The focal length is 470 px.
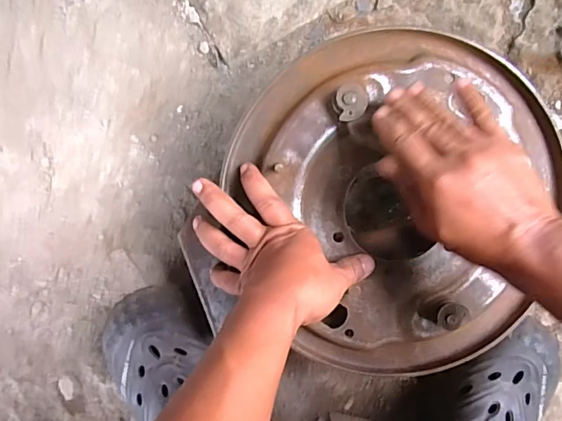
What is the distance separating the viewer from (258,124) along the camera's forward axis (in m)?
0.409

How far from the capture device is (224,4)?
1.548 ft

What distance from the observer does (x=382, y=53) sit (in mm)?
394

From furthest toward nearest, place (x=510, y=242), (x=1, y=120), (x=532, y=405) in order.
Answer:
(x=1, y=120) → (x=532, y=405) → (x=510, y=242)

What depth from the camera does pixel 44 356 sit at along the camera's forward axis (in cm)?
55.3

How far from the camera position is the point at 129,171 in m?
0.528

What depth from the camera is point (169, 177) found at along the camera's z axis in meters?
0.526

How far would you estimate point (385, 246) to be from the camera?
457 mm

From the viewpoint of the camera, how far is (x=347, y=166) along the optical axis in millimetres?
401

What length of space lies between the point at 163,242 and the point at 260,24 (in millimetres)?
254

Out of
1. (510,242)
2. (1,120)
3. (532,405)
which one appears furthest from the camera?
(1,120)

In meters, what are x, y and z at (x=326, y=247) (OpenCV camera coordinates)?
(0.040, 0.032, 0.411)

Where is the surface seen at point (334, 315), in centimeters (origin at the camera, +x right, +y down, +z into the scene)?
(4.9, 9.6, 42.4)

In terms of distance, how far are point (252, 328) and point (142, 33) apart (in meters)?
0.353

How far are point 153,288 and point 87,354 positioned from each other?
139mm

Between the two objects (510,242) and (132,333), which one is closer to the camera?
(510,242)

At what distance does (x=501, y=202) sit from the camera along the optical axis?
0.299m

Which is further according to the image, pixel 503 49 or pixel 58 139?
pixel 58 139

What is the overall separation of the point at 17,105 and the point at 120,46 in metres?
0.129

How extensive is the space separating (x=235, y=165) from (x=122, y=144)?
176 millimetres

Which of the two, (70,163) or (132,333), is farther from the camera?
(70,163)

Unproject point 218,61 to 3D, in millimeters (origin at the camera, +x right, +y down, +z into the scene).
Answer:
(-64, -155, 495)

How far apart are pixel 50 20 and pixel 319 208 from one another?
1.138ft
